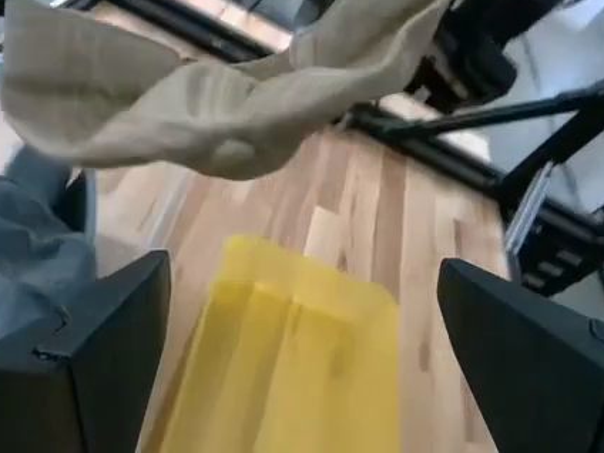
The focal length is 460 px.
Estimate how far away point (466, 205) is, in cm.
76.8
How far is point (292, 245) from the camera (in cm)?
56.1
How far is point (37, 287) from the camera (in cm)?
24.2
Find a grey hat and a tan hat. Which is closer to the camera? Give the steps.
Grey hat: at (14, 225), depth ~ 25.5 cm
Tan hat: at (221, 97), depth ~ 18.1 cm
Compare the depths: 18.1 < 25.5
Answer: tan hat
